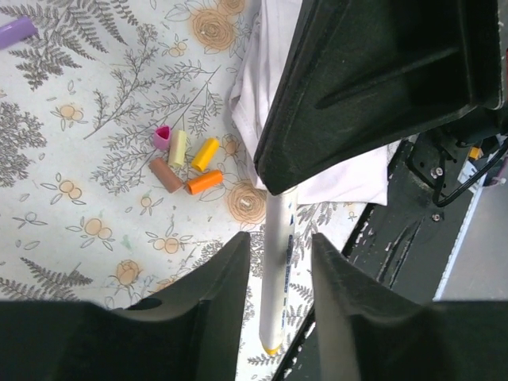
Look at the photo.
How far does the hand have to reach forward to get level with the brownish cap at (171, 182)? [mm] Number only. 110
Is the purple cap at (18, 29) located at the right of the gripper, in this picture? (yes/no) no
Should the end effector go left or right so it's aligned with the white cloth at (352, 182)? right
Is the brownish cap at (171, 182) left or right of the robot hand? left
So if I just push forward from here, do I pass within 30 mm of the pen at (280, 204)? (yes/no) yes
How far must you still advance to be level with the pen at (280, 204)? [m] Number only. 0.006
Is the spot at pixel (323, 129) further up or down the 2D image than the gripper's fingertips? up
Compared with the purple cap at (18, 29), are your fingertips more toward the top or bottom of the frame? bottom
